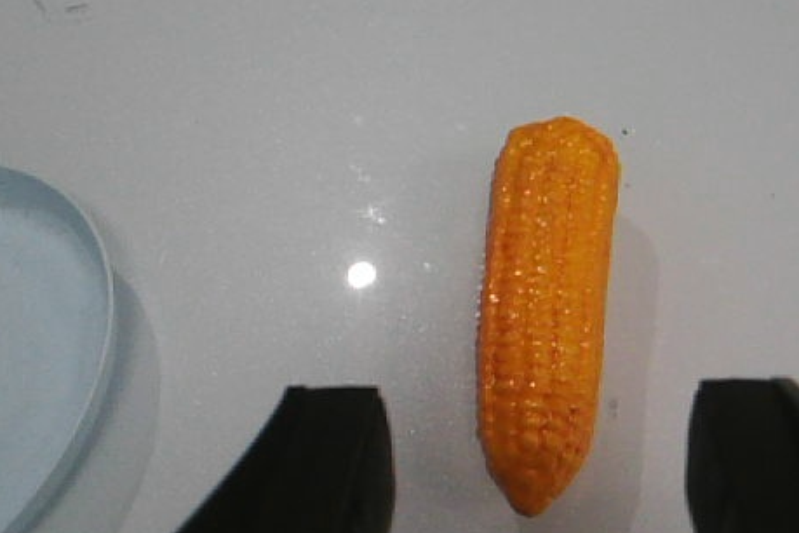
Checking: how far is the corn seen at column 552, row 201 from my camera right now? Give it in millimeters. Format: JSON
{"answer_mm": 287}

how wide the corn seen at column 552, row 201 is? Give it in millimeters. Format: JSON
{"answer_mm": 39}

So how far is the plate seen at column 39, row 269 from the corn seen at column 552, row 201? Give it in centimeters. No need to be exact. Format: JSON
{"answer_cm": 21}

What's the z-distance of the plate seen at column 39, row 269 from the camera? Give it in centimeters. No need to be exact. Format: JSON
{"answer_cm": 34}

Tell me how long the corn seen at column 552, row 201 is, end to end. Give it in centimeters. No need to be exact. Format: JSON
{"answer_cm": 14}

